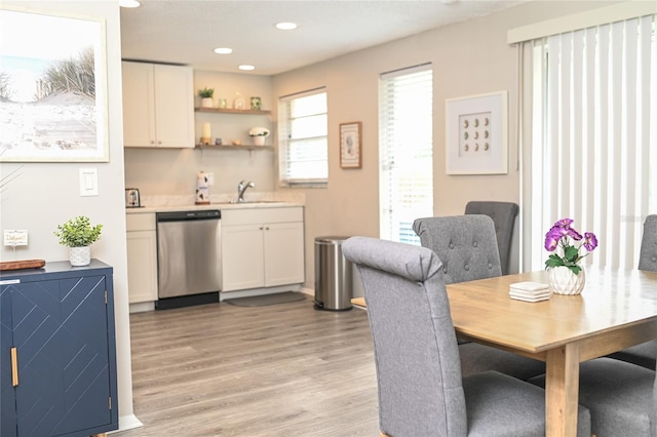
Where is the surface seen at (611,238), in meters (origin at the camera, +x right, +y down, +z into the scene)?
(1.64, 0.12, 3.60)

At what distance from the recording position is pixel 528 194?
405cm

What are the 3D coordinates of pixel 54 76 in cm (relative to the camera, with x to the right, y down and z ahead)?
(-124, -65, 281)

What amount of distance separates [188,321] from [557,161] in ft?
10.4

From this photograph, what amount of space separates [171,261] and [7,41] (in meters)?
3.18

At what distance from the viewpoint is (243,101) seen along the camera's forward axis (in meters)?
6.63

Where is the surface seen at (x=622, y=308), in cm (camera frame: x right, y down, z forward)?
(98, 30, 206)

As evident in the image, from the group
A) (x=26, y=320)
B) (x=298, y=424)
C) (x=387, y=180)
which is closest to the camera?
(x=26, y=320)

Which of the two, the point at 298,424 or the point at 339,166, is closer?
the point at 298,424

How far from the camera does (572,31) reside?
3738 millimetres

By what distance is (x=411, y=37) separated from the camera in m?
4.94

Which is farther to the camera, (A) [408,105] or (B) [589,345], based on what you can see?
(A) [408,105]

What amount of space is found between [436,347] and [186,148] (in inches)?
196

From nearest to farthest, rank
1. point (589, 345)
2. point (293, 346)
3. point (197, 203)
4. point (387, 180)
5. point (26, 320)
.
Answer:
point (589, 345) < point (26, 320) < point (293, 346) < point (387, 180) < point (197, 203)

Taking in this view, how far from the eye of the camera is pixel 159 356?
418cm

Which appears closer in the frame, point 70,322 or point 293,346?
point 70,322

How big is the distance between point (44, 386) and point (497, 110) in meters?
3.19

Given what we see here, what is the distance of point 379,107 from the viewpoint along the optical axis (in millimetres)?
5305

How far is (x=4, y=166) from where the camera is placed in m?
2.75

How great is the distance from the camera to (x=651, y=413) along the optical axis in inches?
71.7

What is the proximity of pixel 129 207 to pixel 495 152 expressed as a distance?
3.32 metres

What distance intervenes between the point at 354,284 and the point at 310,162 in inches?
55.9

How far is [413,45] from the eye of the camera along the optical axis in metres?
4.92
